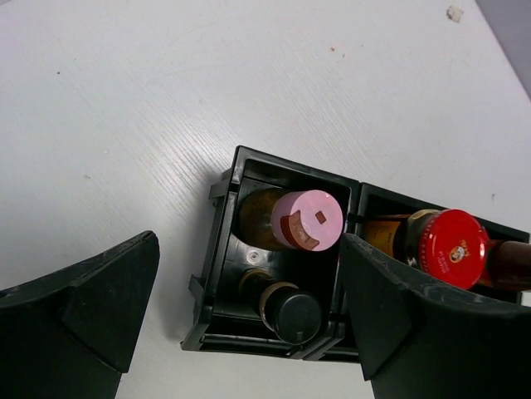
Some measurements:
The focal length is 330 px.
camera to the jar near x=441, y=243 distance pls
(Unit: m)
It's about 0.251 m away.
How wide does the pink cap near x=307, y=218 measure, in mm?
roughly 56 mm
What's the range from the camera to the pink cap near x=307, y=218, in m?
Around 0.245 m.
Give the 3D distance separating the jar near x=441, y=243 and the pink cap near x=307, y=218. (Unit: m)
I get 0.108 m.
